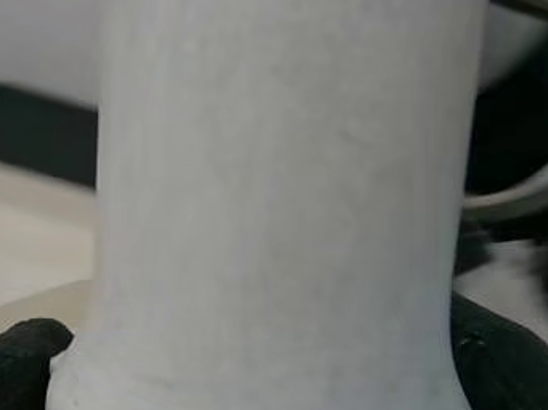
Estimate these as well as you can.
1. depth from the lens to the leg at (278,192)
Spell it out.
two inches
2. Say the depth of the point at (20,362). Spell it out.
three inches
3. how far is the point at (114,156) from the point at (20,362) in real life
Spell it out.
one inch
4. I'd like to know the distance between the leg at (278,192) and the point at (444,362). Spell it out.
one inch
